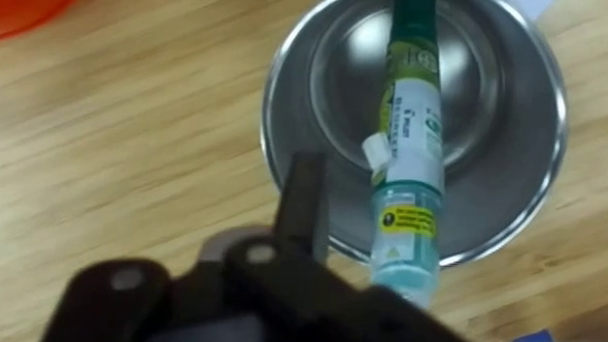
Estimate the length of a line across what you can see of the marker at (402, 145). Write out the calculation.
Real size ≈ 2.4 cm
Opposite edges: (363, 147), (442, 144)
Size in the image = √((442 - 363)² + (147 - 144)²) = 79 px
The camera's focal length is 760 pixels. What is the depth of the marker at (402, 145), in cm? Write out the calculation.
Distance = focal length · real size / size in the image = 760 · 2.4 / 79 = 23.1 cm
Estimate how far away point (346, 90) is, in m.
0.30
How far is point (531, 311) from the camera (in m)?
0.32
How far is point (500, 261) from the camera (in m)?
0.32
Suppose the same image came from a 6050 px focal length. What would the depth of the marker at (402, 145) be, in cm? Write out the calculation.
Distance = focal length · real size / size in the image = 6050 · 2.4 / 79 = 183.8 cm
